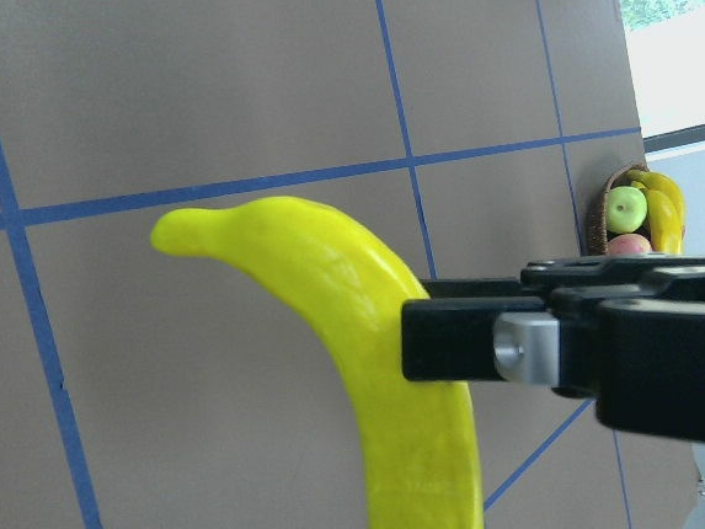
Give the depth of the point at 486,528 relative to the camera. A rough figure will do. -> 65 cm.
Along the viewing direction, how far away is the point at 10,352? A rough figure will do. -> 32 cm.
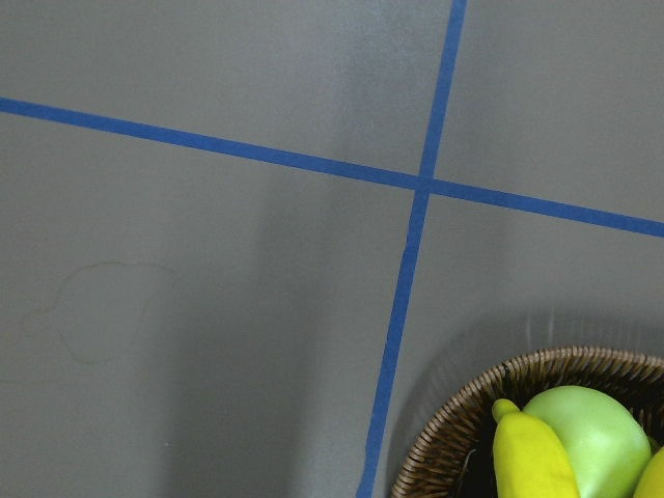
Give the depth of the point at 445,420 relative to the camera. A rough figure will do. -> 28 cm.
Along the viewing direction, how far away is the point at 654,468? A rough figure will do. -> 22 cm.
